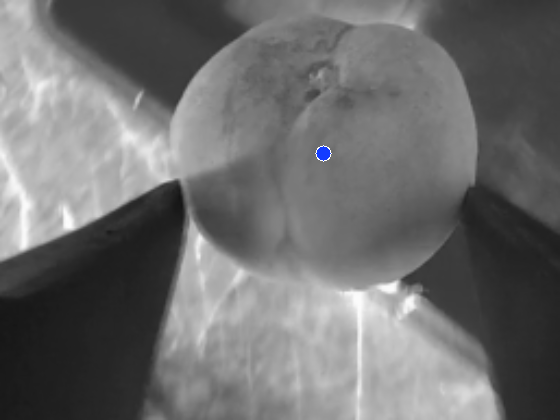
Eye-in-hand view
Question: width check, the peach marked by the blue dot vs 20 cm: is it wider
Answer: No

